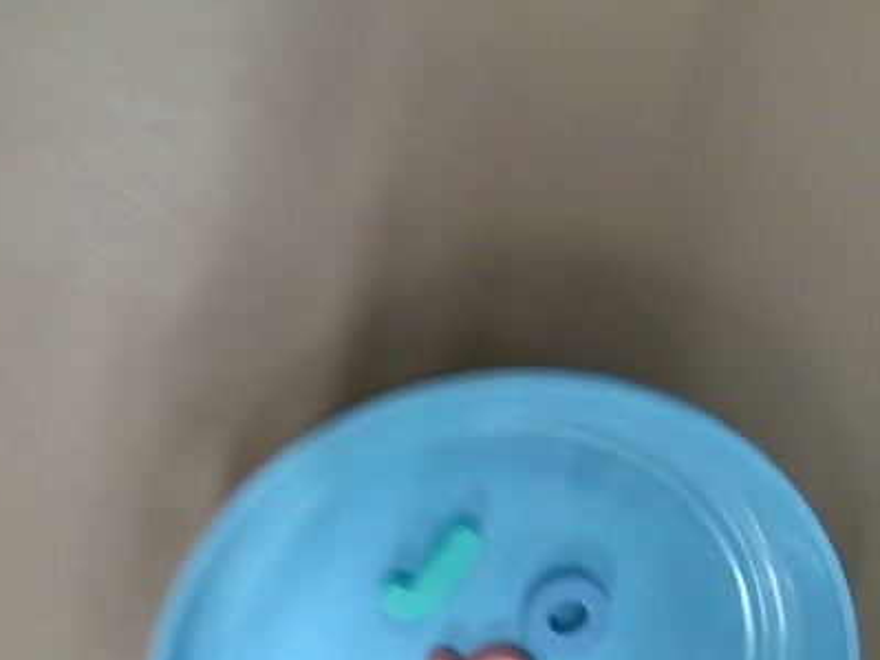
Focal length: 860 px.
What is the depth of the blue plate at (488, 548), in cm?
23.6
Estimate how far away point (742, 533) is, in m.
0.235
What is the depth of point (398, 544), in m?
0.239
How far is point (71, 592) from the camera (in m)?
0.243
